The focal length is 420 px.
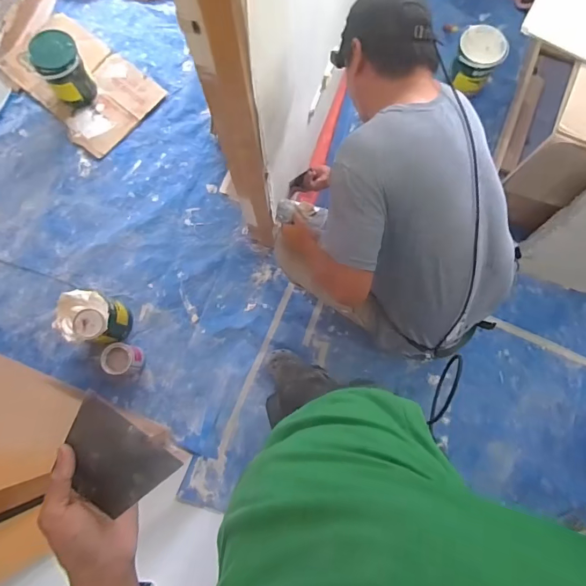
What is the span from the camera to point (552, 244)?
138.8cm

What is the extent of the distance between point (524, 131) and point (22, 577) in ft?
6.674

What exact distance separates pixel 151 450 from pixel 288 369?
2.159 feet

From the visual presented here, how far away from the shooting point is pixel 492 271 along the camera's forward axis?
0.931 meters

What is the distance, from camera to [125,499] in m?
0.397

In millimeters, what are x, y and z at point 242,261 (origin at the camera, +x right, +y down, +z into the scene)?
(-200, -124, 1639)

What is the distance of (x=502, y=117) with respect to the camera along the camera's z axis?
1.709 m

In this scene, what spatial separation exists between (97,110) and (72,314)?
97.8cm

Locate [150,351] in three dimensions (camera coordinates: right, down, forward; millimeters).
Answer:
(-535, 219, 1558)

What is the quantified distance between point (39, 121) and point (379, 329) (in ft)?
5.747

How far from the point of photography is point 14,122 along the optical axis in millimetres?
1821

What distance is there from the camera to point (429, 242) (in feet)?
2.758

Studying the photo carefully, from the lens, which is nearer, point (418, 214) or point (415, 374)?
point (418, 214)

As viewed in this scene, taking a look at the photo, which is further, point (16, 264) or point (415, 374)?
point (16, 264)

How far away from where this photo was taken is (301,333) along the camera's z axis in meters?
1.560

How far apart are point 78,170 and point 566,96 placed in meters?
1.780

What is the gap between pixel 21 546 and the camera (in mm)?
601

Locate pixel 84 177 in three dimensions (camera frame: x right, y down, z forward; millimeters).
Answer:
(-881, -486, 1753)

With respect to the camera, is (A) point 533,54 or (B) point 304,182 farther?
(A) point 533,54

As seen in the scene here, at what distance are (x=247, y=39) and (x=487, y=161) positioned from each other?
528 millimetres

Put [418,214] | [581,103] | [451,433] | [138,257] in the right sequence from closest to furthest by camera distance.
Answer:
[418,214] → [581,103] → [451,433] → [138,257]

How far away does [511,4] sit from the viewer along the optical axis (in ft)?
6.261

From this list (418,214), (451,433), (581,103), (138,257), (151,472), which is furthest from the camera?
(138,257)
